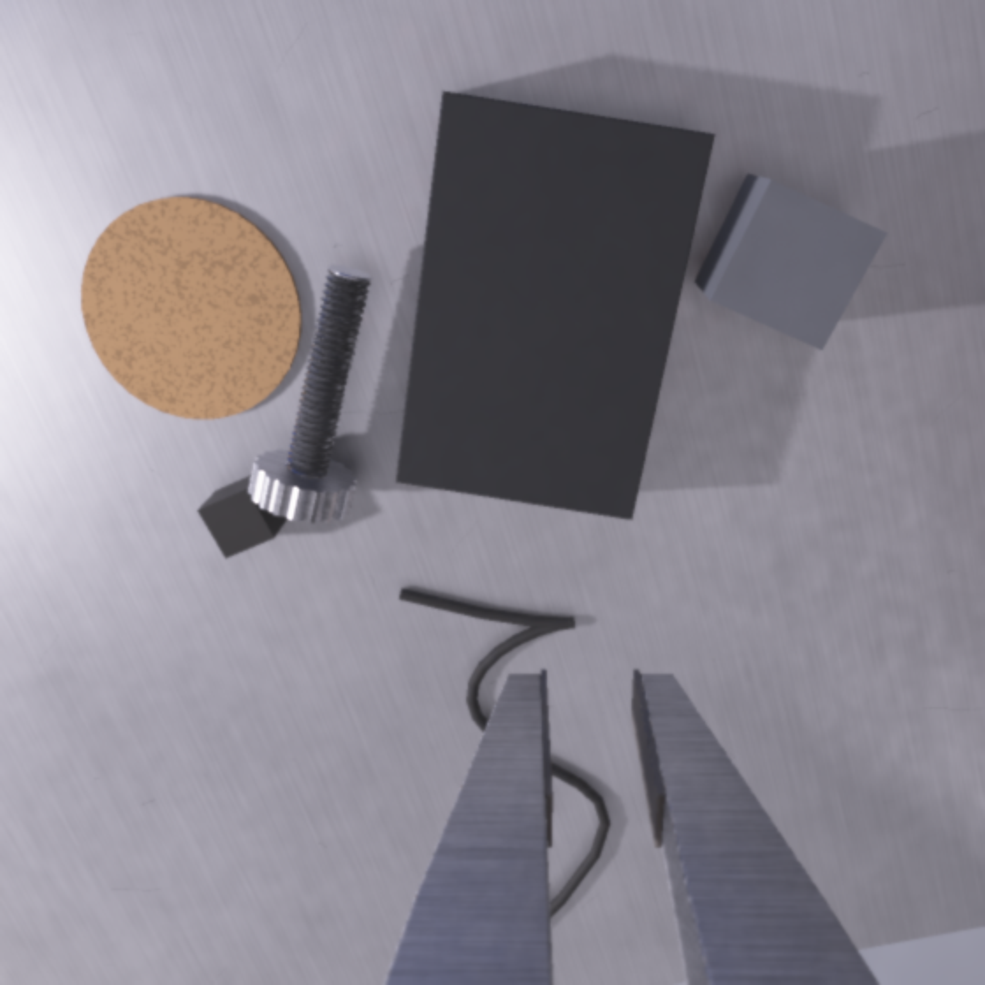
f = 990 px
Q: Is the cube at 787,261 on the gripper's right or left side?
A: Right
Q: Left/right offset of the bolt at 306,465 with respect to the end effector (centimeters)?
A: Left 11 cm
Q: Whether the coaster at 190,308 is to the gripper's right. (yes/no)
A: No
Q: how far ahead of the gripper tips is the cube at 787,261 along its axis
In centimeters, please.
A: 28 cm
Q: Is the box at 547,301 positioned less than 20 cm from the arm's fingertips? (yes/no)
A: No
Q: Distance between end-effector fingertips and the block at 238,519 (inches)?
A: 14 in
